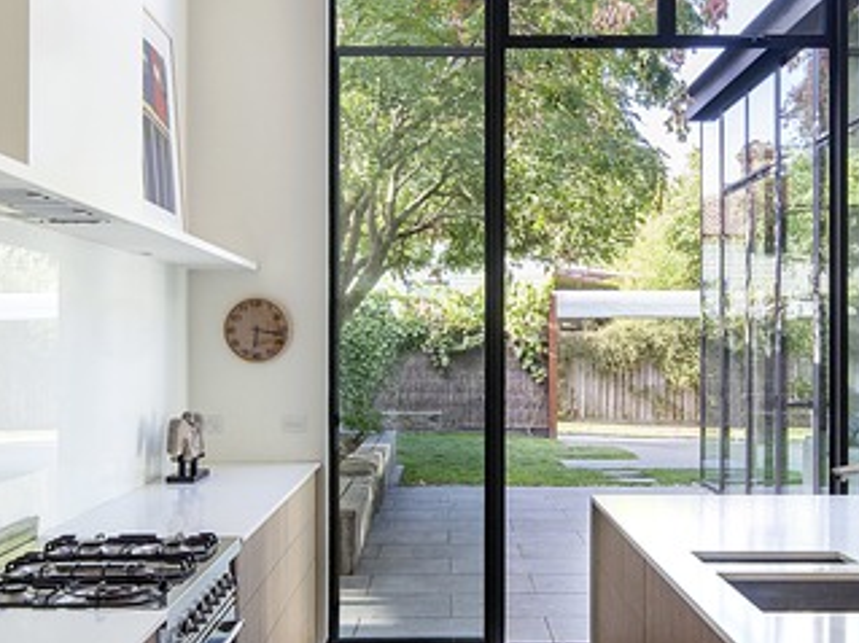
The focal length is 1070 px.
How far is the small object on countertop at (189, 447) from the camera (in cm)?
397.1
